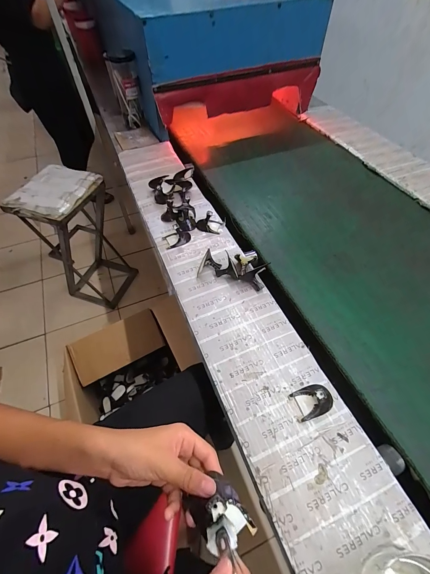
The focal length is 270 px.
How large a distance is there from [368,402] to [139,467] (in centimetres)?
41.4

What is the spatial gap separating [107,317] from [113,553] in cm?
128.9

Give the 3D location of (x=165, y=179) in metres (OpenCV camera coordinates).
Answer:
(-0.145, -0.318, 0.798)

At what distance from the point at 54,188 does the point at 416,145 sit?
2.048m

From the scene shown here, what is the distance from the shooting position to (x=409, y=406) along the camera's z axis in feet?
1.578

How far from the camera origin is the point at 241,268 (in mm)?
647

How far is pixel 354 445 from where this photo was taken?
437mm

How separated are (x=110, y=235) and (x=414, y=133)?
2045 mm

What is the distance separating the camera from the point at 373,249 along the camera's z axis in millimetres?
716

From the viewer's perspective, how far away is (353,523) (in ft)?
1.249

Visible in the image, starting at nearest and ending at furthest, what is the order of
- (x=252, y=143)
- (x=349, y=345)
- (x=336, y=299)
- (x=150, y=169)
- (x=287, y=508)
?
(x=287, y=508) → (x=349, y=345) → (x=336, y=299) → (x=150, y=169) → (x=252, y=143)

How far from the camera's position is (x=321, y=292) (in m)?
0.634

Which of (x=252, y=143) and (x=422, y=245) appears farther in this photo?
(x=252, y=143)

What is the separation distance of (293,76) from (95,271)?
1416 mm

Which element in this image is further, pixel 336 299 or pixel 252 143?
pixel 252 143

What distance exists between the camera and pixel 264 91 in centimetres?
104.7

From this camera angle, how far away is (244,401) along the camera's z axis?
1.569 feet

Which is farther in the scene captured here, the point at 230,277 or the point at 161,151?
the point at 161,151

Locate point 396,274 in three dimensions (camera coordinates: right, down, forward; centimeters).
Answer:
(44.6, -3.1, 66.3)

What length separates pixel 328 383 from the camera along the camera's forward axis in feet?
1.634

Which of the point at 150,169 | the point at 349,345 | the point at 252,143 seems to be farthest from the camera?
the point at 252,143

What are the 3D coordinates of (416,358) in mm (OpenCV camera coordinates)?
(396, 141, 531)

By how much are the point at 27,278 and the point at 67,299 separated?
1.103 feet
